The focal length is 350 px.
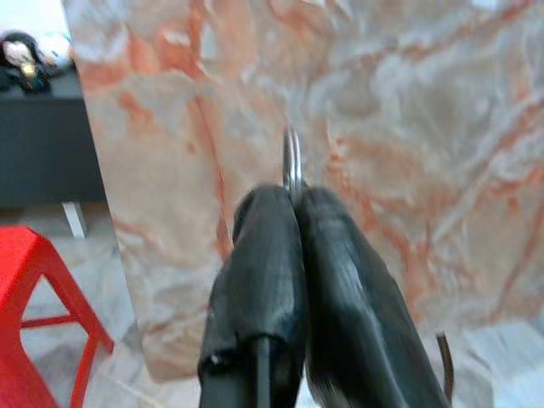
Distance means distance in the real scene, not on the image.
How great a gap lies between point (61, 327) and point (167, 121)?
2.867ft

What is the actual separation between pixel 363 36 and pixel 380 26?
0.021 meters

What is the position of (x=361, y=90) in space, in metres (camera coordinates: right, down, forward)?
(0.107, -0.129, 0.415)

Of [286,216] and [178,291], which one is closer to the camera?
[286,216]

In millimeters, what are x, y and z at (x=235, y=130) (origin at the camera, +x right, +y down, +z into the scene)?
(-43, -78, 403)

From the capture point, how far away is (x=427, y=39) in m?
0.401

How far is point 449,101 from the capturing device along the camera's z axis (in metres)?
0.452

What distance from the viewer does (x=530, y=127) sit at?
50.9 centimetres

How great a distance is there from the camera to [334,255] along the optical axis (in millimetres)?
64

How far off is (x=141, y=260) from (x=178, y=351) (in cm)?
21.2

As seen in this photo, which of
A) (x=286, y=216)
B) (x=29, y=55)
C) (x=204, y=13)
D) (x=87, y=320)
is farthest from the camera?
(x=29, y=55)

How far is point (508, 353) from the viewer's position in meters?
1.015

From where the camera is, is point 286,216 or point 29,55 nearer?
point 286,216

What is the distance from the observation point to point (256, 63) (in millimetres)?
369

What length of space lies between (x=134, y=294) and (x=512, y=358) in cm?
108.1

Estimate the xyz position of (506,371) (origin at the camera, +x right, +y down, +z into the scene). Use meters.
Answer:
(0.658, 0.489, 0.969)

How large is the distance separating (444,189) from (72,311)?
0.818 metres

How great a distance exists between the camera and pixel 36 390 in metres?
0.574

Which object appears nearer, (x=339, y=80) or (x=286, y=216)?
(x=286, y=216)

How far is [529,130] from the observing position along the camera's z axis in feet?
1.677

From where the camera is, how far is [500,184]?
55.7cm

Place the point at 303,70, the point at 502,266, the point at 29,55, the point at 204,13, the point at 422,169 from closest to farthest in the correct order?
1. the point at 204,13
2. the point at 303,70
3. the point at 422,169
4. the point at 502,266
5. the point at 29,55

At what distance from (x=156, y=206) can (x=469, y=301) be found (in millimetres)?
660
